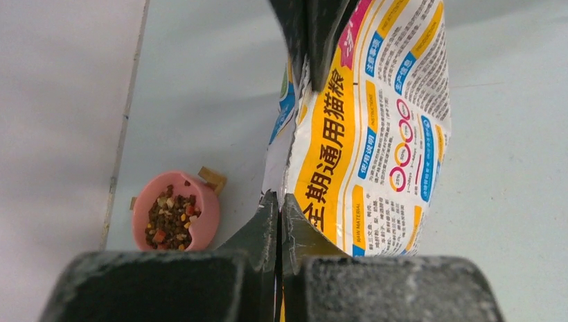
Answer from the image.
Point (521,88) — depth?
35.3 centimeters
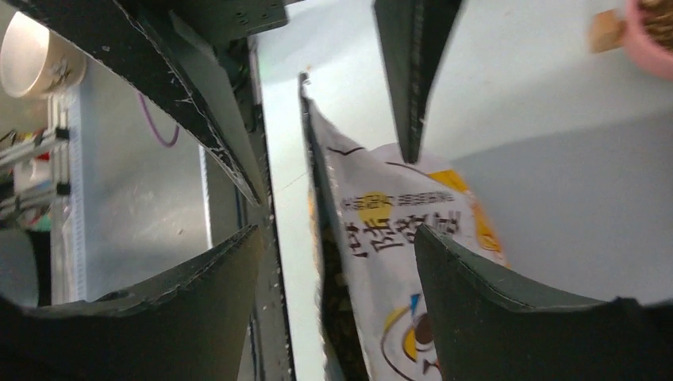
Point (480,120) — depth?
38.6 centimeters
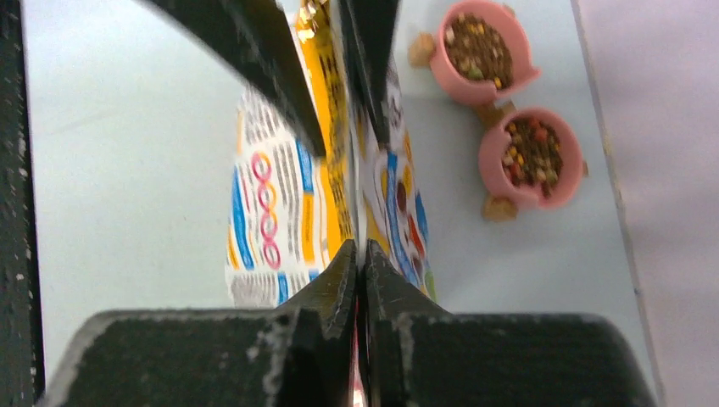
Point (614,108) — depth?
54.9 centimeters
